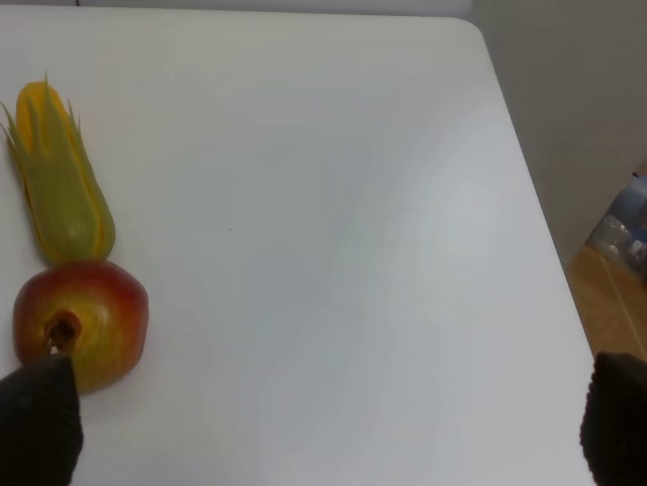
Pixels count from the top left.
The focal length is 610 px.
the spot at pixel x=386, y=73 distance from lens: 58.7 cm
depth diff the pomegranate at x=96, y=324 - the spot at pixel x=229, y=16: -30.4 cm
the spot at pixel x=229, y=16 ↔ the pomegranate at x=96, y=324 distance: 41.5 cm
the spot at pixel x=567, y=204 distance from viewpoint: 101.7 cm
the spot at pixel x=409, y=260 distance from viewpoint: 45.4 cm
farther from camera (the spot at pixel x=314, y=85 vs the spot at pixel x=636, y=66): the spot at pixel x=636, y=66
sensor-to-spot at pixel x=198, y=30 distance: 62.3 cm
